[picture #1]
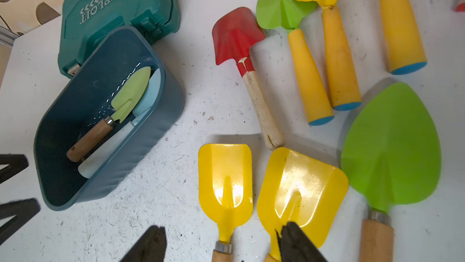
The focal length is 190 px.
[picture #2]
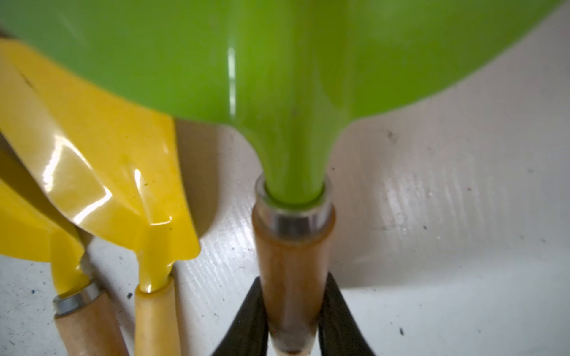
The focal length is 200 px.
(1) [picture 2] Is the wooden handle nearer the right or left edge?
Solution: Left.
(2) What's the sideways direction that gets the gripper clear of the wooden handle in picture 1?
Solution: Left.
